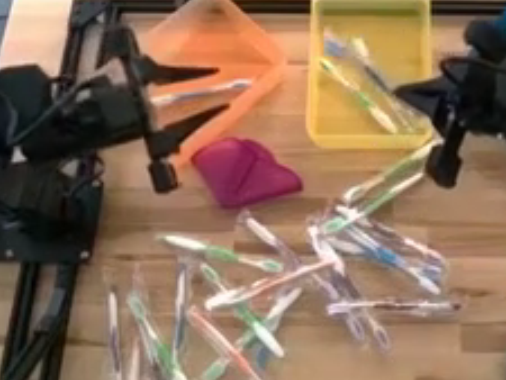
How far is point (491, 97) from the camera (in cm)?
73.8
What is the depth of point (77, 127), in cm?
72.8
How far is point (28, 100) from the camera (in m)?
0.655
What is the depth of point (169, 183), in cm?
73.4
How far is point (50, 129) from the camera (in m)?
0.694
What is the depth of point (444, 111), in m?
0.782
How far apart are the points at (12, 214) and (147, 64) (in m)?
0.323
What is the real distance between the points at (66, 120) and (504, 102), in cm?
44.9
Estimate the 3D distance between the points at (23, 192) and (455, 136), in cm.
54.6
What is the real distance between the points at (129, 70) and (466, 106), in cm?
35.6
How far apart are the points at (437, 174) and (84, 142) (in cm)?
36.4
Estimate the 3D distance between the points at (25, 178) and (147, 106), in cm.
26.1
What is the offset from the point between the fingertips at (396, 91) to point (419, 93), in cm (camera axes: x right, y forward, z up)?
2.5, -1.4, -0.3
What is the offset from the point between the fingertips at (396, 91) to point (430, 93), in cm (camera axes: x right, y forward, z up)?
3.7, -2.1, -0.3
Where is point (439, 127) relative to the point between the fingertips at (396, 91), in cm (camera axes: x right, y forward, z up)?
4.4, -5.3, -4.1
